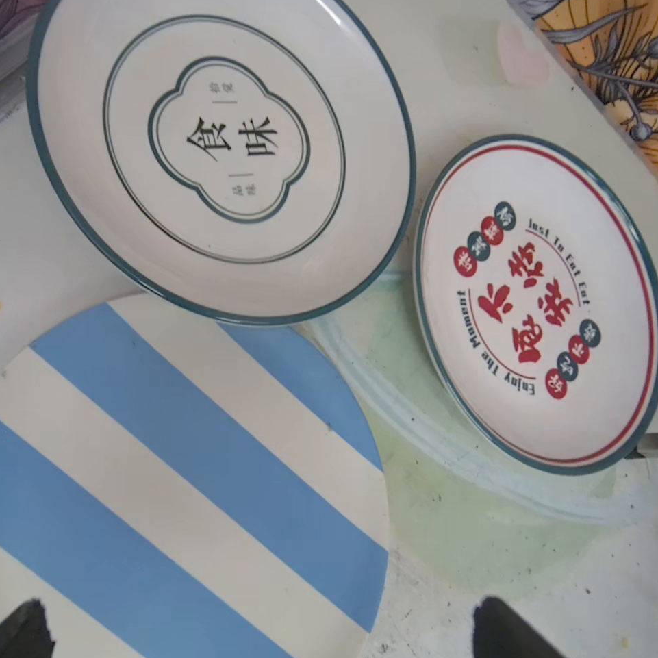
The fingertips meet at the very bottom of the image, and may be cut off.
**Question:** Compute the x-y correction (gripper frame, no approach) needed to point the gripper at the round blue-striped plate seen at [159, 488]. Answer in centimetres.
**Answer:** left 4.8 centimetres, down 5.0 centimetres

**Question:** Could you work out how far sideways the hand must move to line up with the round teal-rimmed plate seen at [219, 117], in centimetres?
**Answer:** left 2.5 centimetres

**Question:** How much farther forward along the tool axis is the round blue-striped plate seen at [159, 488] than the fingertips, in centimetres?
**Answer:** about 9.9 centimetres

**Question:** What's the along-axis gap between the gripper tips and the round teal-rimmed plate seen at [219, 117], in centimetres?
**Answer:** about 21.0 centimetres

